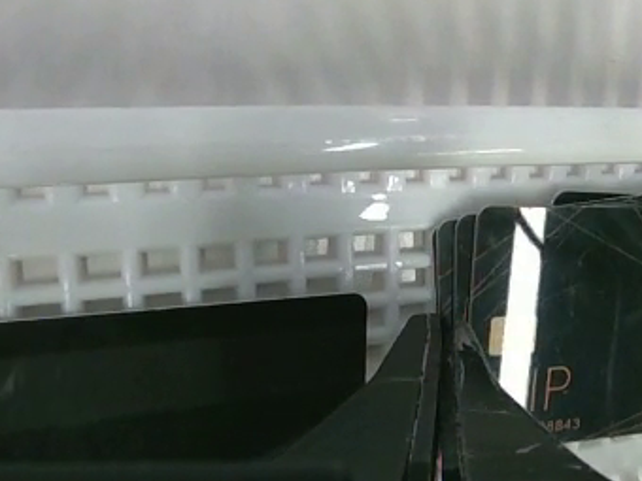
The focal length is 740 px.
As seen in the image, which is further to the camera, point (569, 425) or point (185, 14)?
point (569, 425)

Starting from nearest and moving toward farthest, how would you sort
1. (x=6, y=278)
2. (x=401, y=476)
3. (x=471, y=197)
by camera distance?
(x=401, y=476) → (x=6, y=278) → (x=471, y=197)

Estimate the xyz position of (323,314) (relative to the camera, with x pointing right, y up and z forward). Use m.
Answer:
(0.001, -0.014, 0.142)

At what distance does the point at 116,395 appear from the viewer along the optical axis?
13.3 centimetres

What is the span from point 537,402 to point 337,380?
0.046 meters

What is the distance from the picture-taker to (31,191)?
125mm

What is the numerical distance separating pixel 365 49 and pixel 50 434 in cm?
8.7

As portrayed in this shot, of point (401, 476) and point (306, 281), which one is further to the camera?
point (306, 281)

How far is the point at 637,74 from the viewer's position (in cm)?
15.9

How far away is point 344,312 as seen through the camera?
14.3cm

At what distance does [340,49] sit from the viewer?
13.7 centimetres

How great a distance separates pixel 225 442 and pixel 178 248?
38 millimetres

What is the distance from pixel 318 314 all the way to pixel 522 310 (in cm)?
4.4

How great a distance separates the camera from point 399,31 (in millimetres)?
140

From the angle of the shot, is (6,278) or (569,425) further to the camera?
(569,425)

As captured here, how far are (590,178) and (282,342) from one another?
0.077 m

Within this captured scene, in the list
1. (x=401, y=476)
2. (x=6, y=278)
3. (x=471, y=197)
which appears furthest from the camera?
(x=471, y=197)

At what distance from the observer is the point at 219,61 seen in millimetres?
131

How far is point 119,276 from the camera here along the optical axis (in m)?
0.131

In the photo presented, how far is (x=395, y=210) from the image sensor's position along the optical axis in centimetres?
14.5

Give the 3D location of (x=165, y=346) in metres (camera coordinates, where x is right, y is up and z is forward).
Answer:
(-0.027, -0.018, 0.133)

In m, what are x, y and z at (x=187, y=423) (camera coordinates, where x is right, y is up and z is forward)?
(-0.024, -0.033, 0.138)
